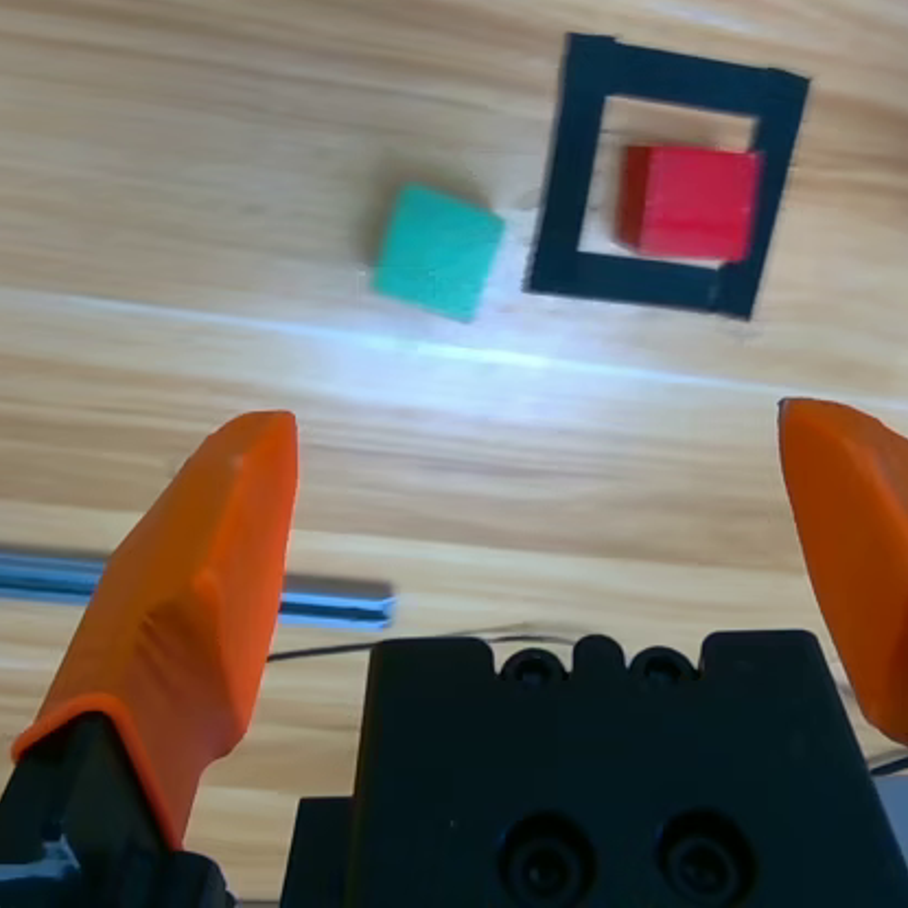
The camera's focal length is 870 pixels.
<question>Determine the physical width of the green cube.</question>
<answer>Roughly 1.6 inches</answer>
